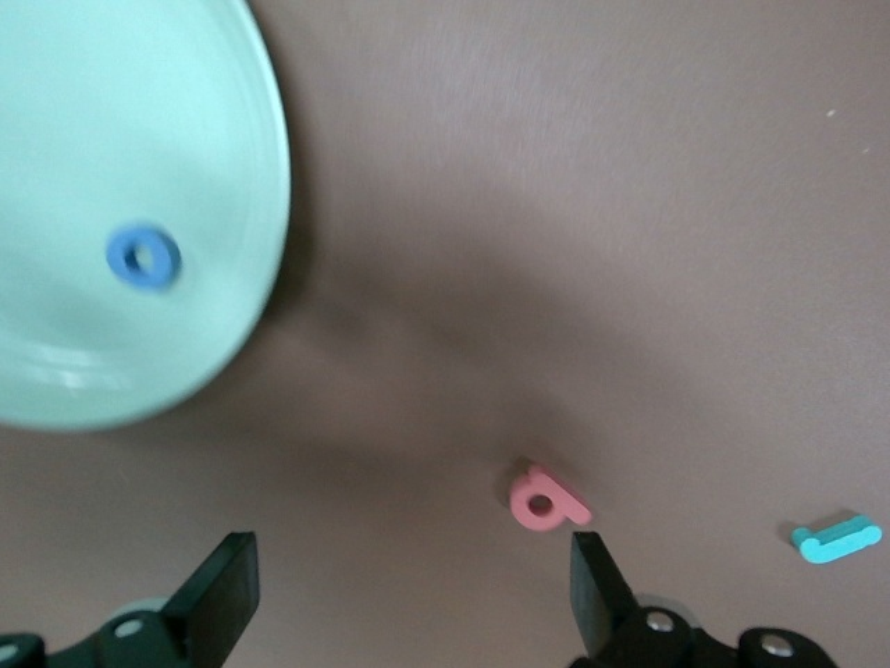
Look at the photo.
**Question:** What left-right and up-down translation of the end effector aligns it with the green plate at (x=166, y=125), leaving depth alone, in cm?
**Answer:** Left by 9.2 centimeters and up by 13.6 centimeters.

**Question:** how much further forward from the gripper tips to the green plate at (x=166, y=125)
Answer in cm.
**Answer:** 4.0 centimeters.

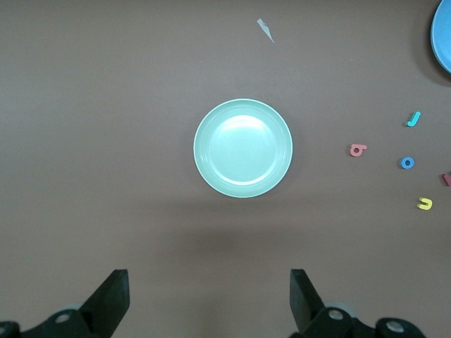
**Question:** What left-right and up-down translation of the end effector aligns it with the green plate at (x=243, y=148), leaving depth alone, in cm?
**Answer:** Right by 4.2 centimeters and up by 7.6 centimeters.

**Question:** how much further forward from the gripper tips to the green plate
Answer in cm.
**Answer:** 41.0 centimeters.

